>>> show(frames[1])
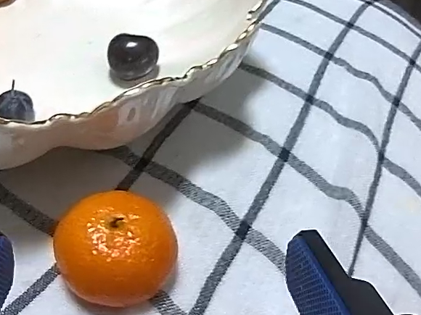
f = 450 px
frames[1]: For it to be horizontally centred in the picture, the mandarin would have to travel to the right.
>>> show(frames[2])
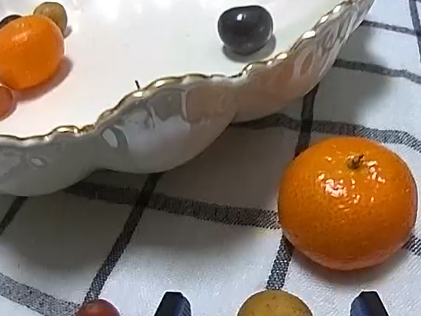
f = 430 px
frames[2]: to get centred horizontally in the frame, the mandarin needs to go left.
